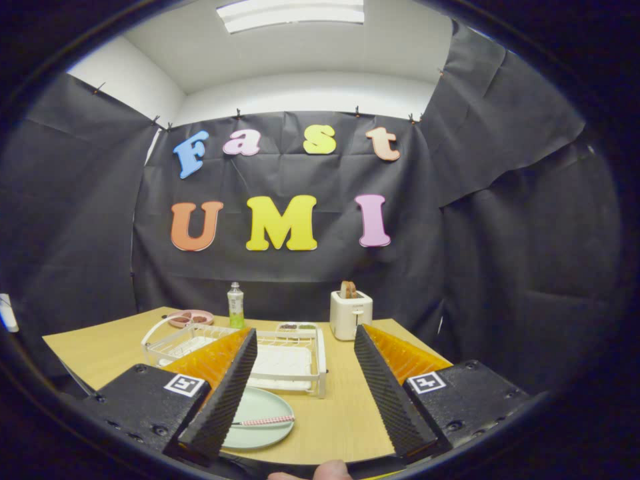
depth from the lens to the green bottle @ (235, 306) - 0.729 metres
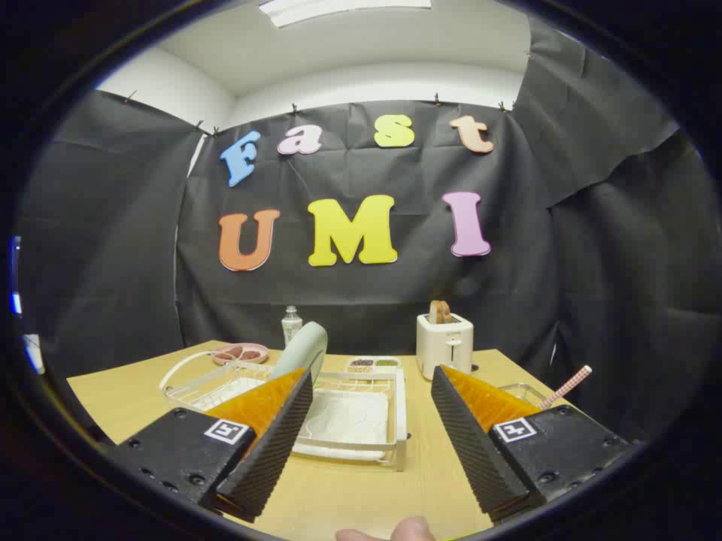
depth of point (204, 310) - 0.967 metres
